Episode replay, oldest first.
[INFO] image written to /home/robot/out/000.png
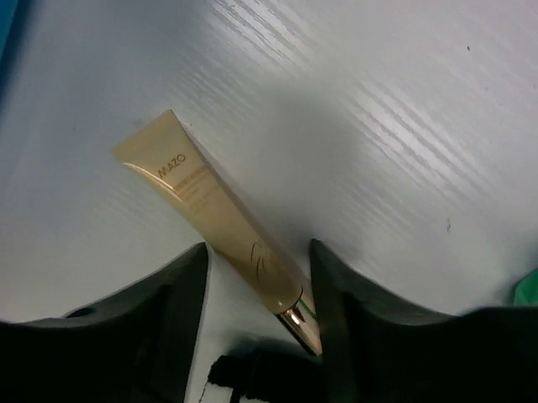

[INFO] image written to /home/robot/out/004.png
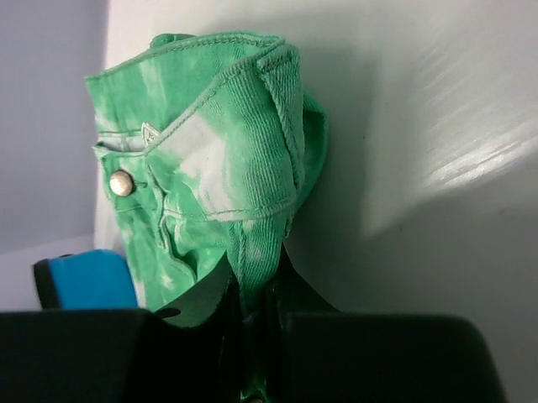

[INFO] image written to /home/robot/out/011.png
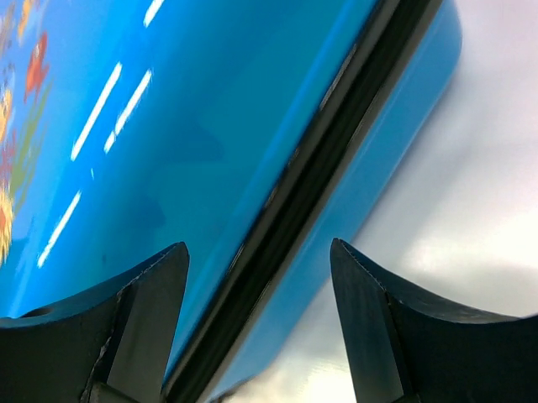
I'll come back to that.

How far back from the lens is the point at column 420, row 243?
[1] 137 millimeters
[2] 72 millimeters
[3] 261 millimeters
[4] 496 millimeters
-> 3
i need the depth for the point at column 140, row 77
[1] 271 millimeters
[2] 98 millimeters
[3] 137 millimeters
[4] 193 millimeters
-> 3
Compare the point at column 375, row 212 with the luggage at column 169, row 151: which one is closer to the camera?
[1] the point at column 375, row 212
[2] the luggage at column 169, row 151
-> 2
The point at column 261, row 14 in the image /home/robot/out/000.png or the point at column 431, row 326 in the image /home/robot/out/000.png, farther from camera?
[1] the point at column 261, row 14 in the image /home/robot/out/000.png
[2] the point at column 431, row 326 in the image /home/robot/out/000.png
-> 1
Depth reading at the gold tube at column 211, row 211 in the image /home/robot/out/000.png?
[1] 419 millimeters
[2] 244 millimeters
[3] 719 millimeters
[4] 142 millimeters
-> 4
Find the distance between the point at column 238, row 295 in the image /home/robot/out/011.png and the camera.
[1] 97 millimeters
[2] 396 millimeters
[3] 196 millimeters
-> 3
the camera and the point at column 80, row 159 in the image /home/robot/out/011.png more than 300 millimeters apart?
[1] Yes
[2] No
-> 2
